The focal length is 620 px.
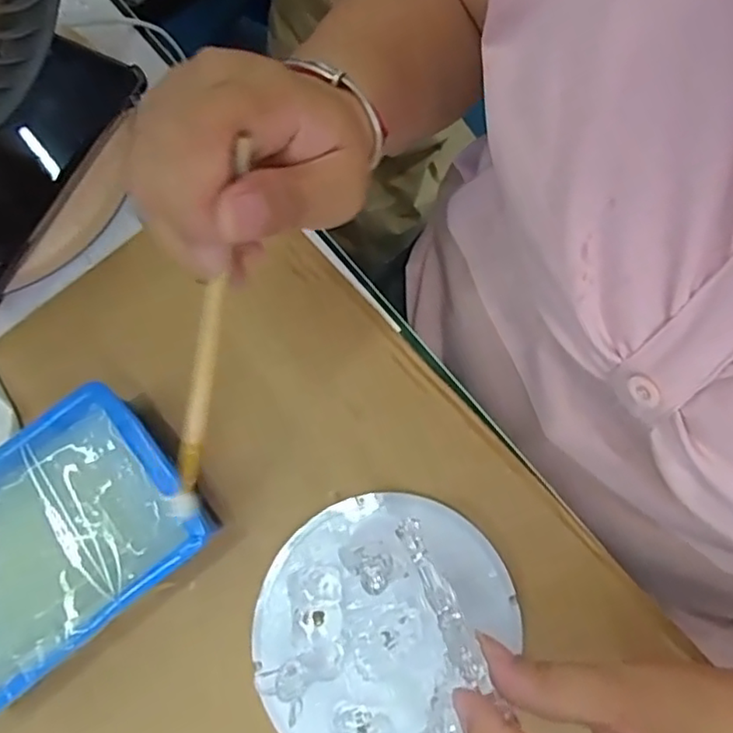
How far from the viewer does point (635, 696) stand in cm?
22.5

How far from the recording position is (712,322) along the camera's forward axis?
0.220 metres

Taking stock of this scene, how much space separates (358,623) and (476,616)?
0.058 meters

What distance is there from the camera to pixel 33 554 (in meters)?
0.296

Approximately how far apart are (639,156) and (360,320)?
0.182m

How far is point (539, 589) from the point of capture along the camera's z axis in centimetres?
32.7

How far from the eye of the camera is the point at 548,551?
33.3cm

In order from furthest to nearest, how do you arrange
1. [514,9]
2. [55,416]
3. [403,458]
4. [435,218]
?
[435,218] → [403,458] → [55,416] → [514,9]

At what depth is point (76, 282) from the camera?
0.377m

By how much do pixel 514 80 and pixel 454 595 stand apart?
0.246 meters

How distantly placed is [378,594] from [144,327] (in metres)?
0.192

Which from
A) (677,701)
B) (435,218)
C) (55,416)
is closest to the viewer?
(677,701)

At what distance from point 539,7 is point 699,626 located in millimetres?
403

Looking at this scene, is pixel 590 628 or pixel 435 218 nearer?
pixel 590 628

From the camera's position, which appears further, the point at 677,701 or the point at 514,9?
the point at 514,9

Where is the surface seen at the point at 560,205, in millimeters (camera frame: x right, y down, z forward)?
(81, -67, 249)

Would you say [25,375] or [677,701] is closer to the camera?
[677,701]

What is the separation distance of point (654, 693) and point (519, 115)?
234 mm

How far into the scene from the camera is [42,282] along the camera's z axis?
1.227 feet

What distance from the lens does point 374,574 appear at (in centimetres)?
32.1

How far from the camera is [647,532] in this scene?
379 mm

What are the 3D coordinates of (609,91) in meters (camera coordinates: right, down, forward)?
(0.089, -0.101, 0.216)

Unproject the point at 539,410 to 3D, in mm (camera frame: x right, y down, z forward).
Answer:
(104, 26, 371)
